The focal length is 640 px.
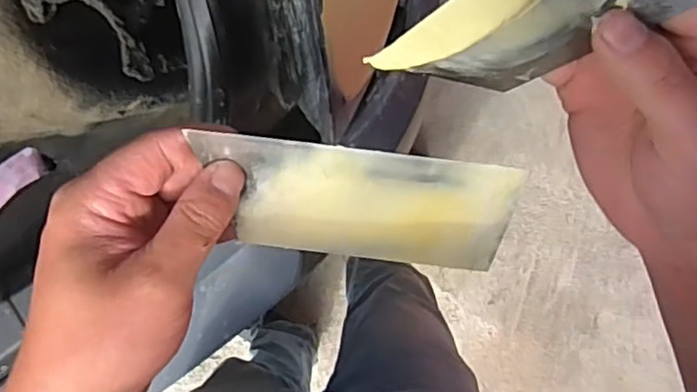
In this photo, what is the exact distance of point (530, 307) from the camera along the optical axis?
1523 millimetres

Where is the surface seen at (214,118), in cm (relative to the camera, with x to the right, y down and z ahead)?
(-8.7, -5.1, 41.9)

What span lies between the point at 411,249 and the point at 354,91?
16.0 cm

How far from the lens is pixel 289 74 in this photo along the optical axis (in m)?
0.432

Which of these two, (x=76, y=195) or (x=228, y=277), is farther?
(x=228, y=277)

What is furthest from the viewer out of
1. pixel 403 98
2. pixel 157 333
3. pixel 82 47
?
pixel 403 98

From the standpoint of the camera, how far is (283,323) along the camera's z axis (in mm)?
1301

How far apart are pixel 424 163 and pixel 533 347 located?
1.372m

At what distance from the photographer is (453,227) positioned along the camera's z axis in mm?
294

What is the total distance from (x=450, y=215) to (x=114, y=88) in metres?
0.348

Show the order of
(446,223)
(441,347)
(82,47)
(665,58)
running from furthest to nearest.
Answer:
(441,347), (82,47), (446,223), (665,58)

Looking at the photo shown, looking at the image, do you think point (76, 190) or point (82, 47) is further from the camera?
point (82, 47)

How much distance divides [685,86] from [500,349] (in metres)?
1.367

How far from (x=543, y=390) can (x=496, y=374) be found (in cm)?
12.8

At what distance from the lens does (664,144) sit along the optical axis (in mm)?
237

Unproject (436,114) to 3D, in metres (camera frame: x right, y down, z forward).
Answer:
(0.203, -0.187, 1.484)

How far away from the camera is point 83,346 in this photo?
246mm

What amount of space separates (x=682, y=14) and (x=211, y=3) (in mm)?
257

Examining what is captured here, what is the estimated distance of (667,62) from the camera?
22.6 cm

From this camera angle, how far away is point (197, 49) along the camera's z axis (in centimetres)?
39.6

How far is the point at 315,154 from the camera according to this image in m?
0.266

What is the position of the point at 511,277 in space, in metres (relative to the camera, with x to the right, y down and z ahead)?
(0.387, 0.192, 1.524)

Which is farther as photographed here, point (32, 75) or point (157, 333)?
point (32, 75)
